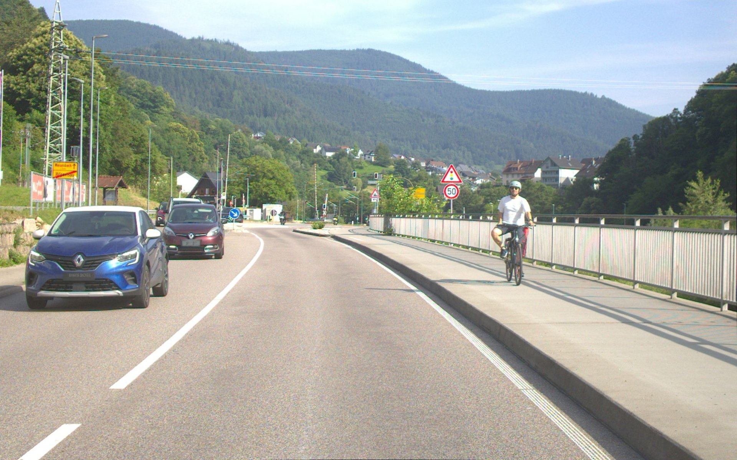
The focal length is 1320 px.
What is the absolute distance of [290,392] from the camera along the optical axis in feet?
35.6

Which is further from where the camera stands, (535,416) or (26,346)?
(26,346)

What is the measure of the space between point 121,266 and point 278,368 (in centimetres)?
787

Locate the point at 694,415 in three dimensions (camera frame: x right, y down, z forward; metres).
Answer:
(2.11, 1.22, 8.45)

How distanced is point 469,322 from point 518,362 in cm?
460

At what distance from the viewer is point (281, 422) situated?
9178 millimetres

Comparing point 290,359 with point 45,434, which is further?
point 290,359

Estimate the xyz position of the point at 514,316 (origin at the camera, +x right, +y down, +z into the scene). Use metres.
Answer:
(1.81, 1.11, 16.04)

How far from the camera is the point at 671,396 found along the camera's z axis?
928cm

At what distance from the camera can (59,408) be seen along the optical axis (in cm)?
1003

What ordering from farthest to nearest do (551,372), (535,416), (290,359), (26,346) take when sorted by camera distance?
1. (26,346)
2. (290,359)
3. (551,372)
4. (535,416)

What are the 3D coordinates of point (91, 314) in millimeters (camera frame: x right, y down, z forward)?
(-3882, 1256, 18588)

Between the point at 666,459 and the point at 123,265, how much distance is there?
43.6ft

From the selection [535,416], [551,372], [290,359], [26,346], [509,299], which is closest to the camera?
[535,416]

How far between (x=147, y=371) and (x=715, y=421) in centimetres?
581

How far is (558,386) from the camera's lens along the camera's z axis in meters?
11.2

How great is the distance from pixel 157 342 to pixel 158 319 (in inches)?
119

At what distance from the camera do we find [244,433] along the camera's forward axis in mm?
8879

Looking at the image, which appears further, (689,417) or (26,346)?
(26,346)

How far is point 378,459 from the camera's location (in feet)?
25.8

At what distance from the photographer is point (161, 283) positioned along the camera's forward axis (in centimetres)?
2068

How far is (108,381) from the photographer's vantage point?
11509 mm

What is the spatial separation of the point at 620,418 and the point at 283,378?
150 inches
